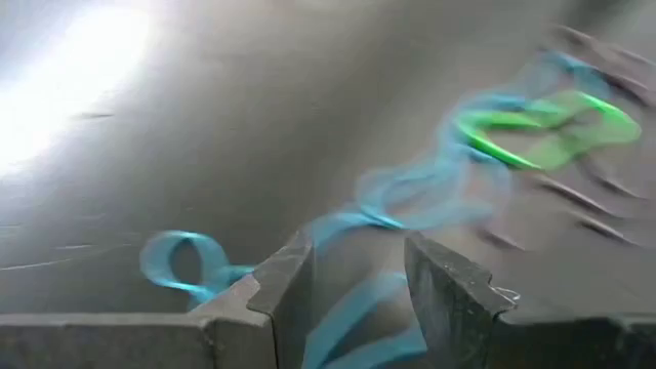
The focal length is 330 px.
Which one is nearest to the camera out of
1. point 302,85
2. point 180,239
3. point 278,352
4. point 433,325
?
point 278,352

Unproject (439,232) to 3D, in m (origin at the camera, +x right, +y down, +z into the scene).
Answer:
(0.049, 0.020, 0.151)

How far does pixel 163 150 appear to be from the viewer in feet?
0.520

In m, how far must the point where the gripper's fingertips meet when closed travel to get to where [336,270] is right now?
0.040

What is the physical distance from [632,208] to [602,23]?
114 mm

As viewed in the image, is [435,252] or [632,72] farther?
[632,72]

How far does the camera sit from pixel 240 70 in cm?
17.3

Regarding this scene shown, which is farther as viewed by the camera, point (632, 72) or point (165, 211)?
point (632, 72)

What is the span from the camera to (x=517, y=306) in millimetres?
61

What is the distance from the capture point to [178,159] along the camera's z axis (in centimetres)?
15.7

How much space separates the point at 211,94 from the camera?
0.168 m

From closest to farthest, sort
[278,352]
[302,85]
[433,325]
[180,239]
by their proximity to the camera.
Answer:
[278,352] < [433,325] < [180,239] < [302,85]

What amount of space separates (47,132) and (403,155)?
173 millimetres

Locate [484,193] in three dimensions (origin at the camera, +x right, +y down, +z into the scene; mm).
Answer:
(73, 3, 158)

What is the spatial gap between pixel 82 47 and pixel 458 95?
20.0cm

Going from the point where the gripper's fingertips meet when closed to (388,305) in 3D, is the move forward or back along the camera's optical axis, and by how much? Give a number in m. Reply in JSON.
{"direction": "forward", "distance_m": 0.032}

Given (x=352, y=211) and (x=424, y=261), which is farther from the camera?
(x=352, y=211)

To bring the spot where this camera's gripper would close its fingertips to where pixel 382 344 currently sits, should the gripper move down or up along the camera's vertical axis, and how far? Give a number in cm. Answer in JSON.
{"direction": "down", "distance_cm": 4.6}

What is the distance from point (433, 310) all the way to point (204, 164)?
12.1 centimetres

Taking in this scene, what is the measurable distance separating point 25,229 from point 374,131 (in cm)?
16.5

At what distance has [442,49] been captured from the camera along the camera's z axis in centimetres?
18.2

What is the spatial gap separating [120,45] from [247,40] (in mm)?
68

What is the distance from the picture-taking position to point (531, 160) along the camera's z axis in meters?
0.164

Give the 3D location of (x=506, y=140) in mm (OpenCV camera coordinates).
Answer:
(89, -24, 166)

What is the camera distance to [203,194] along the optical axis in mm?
153

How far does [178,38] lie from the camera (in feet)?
0.584

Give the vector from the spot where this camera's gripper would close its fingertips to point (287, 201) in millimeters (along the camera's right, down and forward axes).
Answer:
(-30, -13, 44)
